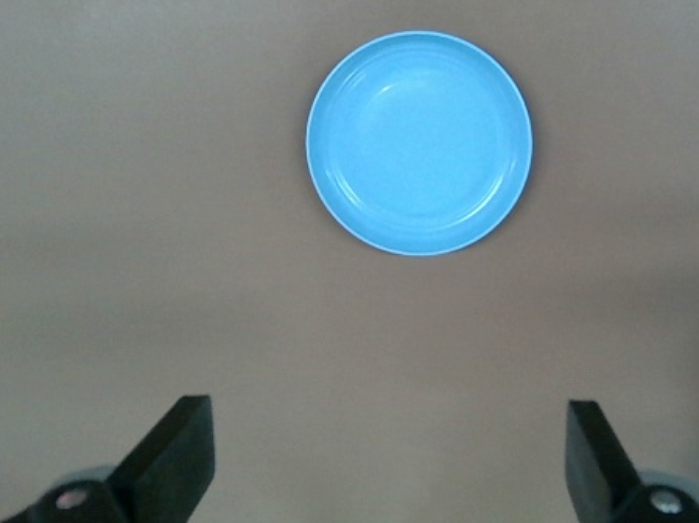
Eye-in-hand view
Query: How far would my fingertips travel in a straight line to get to the blue dish seen at (419, 140)? Tell me briefly.
Result: The gap is 40 cm.
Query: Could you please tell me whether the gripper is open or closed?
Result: The gripper is open.
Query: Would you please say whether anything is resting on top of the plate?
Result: No, the plate is empty.
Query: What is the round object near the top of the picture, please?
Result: A blue plate.
